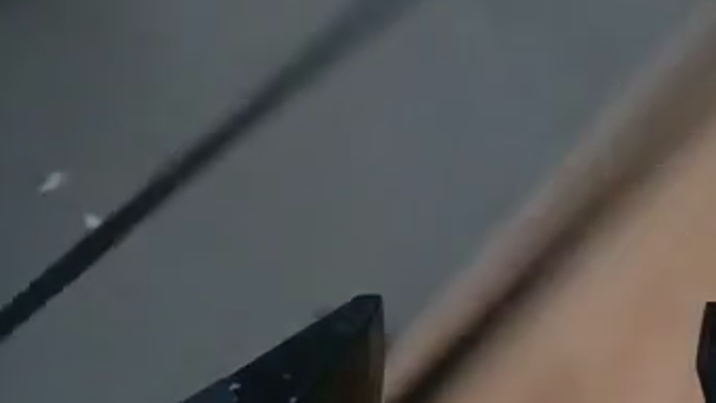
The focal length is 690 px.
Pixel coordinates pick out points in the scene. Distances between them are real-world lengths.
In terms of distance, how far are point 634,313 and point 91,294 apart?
1.28m

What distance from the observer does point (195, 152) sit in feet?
5.12

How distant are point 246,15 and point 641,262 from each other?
4.675 feet

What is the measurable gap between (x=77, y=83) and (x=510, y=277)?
1518mm

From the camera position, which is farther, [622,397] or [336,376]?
[622,397]

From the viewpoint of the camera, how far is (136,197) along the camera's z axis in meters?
1.51

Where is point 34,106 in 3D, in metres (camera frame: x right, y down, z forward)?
(-0.718, -0.215, 1.722)

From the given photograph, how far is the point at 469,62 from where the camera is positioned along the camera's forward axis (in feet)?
4.90

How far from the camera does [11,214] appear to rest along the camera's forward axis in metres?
1.58

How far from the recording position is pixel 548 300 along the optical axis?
41.2 centimetres

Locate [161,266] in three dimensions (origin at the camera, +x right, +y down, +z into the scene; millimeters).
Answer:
(-380, 132, 1458)

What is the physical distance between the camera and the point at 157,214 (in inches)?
59.75

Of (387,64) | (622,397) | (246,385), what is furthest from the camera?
(387,64)

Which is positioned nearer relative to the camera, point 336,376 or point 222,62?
point 336,376

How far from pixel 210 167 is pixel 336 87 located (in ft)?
1.05

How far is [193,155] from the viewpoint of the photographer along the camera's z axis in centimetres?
156.0

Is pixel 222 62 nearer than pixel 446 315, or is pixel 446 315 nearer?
pixel 446 315

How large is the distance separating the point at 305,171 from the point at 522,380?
111.1 cm

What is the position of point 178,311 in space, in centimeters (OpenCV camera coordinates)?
(-33.4, 21.2, 139.8)

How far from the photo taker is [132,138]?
158.8cm

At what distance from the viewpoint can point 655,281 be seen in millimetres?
399

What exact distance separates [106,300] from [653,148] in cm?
124.2

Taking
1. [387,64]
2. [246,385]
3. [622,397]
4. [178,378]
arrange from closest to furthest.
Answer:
[246,385], [622,397], [178,378], [387,64]
